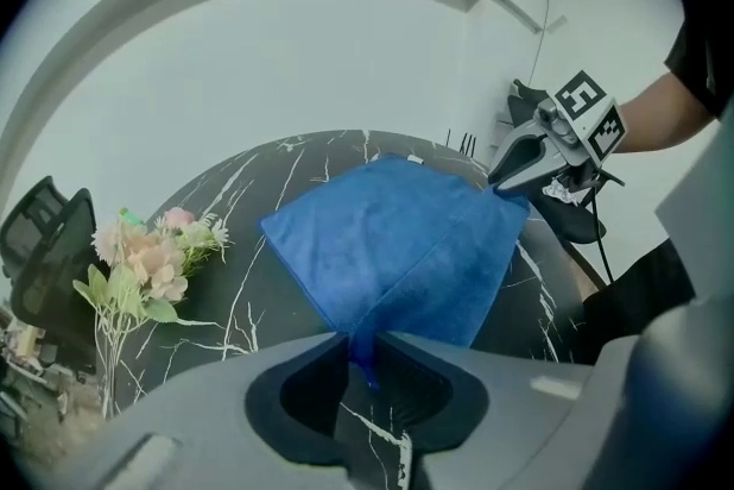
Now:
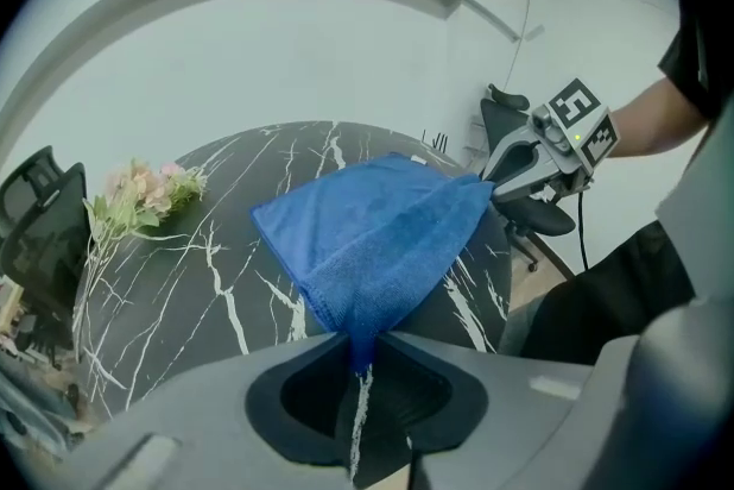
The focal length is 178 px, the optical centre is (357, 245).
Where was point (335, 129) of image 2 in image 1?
[369, 142]
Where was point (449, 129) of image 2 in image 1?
[475, 128]
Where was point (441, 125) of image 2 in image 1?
[466, 125]
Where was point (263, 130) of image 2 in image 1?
[283, 144]
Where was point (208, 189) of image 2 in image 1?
[230, 241]
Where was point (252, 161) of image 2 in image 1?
[280, 193]
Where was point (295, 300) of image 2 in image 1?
[399, 435]
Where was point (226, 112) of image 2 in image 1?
[238, 122]
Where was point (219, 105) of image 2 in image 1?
[229, 115]
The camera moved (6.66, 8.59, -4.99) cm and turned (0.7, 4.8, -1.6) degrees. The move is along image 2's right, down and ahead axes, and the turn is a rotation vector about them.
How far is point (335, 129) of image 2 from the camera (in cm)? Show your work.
Same point in image 1: (369, 142)
Lens distortion: too large to triangulate
Depth ~ 46.6 cm
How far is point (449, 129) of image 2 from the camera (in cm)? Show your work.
Same point in image 1: (475, 128)
Lens distortion: too large to triangulate
Depth ~ 111.5 cm
